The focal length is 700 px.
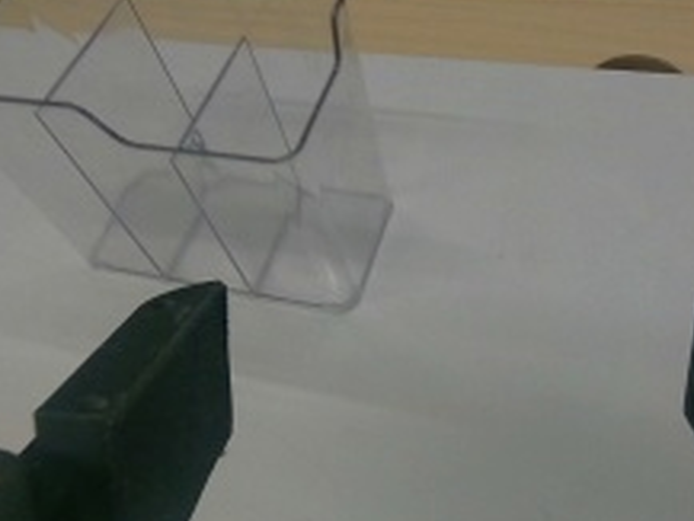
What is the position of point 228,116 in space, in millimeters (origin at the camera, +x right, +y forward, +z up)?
(-40, 240, 49)

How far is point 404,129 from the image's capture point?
1.038ft

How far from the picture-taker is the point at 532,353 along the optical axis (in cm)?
24.4

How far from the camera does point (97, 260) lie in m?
0.296

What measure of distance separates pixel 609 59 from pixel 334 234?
0.193 metres

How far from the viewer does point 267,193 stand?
0.216 m

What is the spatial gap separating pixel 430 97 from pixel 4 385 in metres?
0.219

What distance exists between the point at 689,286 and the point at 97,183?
0.697 feet

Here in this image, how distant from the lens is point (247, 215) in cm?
23.0

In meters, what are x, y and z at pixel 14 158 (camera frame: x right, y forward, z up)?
(-0.112, 0.244, 0.035)

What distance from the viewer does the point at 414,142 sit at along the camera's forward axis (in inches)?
12.24

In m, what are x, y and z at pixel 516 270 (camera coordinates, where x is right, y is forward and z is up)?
(0.066, 0.264, -0.004)

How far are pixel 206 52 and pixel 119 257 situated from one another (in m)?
0.095

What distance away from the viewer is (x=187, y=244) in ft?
0.862

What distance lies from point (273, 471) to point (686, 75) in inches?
9.57

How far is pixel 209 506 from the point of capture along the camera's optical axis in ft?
0.772

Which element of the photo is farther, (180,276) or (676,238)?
(180,276)

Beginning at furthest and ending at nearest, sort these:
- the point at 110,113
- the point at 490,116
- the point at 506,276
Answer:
the point at 490,116
the point at 506,276
the point at 110,113

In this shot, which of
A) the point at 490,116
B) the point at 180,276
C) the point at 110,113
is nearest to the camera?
the point at 110,113

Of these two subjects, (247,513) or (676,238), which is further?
(676,238)

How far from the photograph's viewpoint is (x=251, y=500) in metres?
0.234

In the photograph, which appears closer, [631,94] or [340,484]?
[340,484]

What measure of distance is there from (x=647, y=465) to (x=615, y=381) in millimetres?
30
